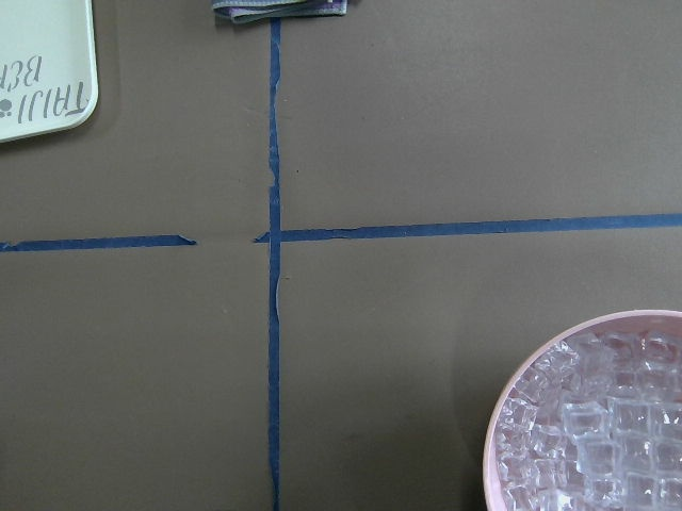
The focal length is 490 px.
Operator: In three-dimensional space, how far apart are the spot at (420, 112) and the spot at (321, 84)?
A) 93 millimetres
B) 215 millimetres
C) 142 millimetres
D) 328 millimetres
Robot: A
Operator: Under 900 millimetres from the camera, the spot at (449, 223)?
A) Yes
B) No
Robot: A
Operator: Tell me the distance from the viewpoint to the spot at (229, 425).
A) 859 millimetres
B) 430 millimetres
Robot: B
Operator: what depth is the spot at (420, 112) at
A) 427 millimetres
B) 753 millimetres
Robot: A
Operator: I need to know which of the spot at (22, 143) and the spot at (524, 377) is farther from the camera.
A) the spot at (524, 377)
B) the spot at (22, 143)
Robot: B
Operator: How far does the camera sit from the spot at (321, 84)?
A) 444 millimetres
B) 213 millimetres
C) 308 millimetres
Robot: A
